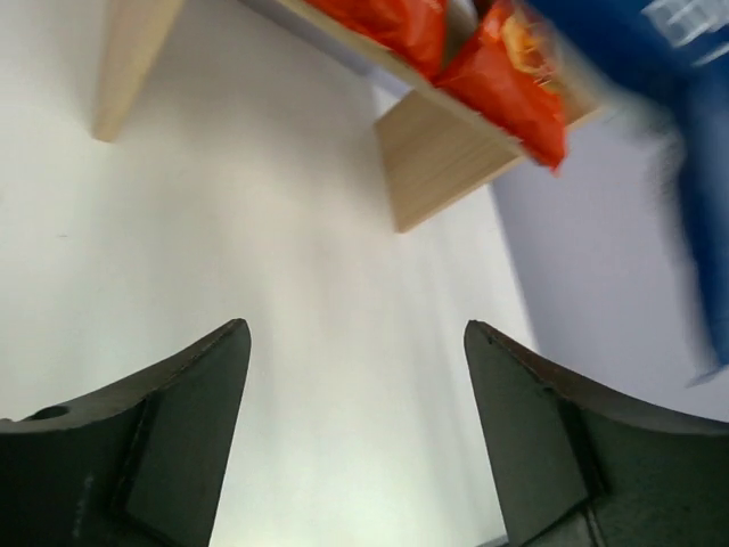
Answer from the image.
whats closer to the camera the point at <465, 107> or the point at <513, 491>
the point at <513, 491>
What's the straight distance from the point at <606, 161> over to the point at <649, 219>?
~14.3 cm
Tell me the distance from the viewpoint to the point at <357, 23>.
~31.2 cm
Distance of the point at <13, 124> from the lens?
~34.4 cm
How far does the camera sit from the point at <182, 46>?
~49.7 cm
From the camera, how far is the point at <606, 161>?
~83.2 cm
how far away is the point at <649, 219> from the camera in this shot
~76.2 cm
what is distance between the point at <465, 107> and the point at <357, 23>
~12.3 cm
